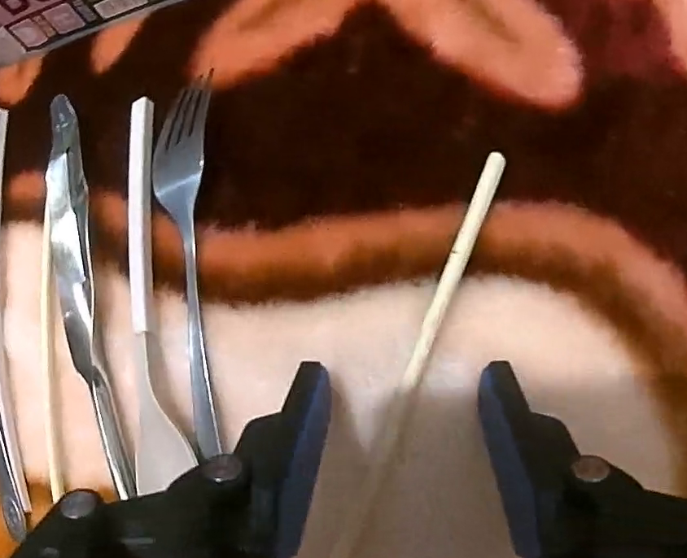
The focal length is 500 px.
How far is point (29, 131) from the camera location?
0.636 ft

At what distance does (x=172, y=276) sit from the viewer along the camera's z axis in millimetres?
153

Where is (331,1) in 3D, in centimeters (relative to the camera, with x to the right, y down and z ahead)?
(-0.7, -10.3, 16.5)

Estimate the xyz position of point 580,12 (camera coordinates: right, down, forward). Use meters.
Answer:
(0.080, -0.092, 0.140)

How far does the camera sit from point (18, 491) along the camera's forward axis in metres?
0.151

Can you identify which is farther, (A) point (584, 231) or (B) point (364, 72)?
(B) point (364, 72)

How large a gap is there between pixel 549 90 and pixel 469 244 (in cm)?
5.7

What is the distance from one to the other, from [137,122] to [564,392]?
6.55 inches

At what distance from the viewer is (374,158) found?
145 millimetres

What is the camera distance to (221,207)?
0.506ft

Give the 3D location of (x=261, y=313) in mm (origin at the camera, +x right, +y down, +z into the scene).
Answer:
(-24, 10, 142)

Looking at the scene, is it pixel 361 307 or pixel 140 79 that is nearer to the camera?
pixel 361 307

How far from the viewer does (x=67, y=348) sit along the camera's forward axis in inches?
6.29

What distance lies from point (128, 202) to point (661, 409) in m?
0.180

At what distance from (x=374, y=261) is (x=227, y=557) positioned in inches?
3.52

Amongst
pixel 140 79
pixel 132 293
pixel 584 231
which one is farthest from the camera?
pixel 140 79

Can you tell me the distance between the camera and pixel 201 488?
0.252 ft

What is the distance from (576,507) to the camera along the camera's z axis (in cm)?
6.9

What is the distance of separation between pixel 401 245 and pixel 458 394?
43 millimetres

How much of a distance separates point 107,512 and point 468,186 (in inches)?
4.70

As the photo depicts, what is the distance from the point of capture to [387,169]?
0.143 meters

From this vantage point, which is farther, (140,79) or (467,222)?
(140,79)

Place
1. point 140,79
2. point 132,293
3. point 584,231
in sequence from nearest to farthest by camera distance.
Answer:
point 584,231, point 132,293, point 140,79
